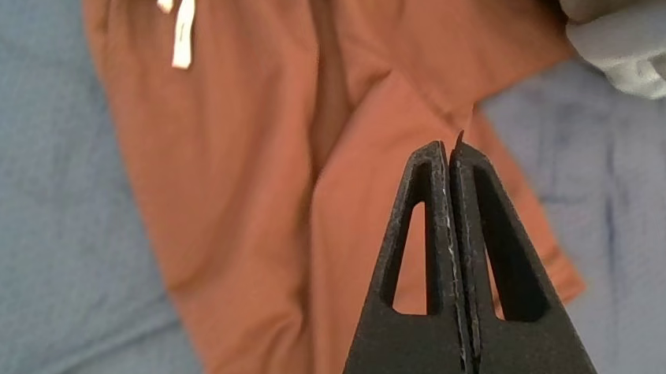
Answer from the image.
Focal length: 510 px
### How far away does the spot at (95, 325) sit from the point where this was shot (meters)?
0.337 meters

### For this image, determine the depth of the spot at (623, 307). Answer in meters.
0.375 meters

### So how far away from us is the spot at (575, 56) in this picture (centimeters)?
41.2 centimeters

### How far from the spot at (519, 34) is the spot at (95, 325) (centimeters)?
37.3 centimeters

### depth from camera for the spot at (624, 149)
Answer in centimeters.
40.1 centimeters

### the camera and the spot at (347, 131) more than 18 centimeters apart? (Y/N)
Y

